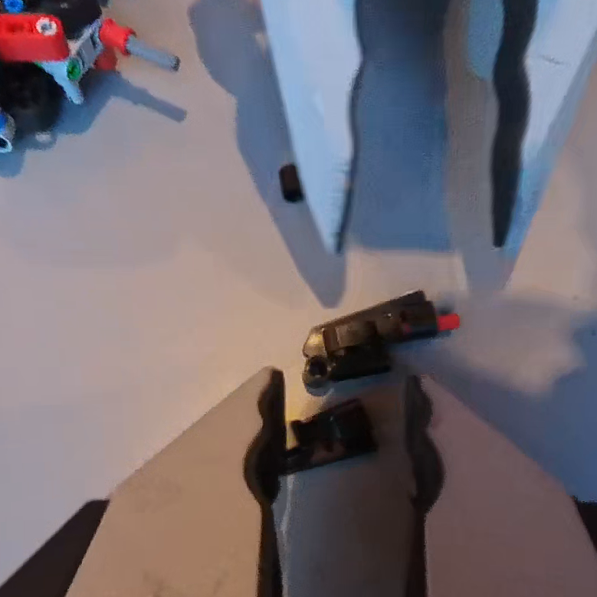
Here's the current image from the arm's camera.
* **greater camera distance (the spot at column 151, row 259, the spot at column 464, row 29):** The spot at column 464, row 29
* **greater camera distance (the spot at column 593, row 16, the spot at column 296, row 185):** The spot at column 296, row 185
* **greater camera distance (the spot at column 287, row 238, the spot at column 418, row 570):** The spot at column 287, row 238
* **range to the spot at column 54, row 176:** 20.4cm
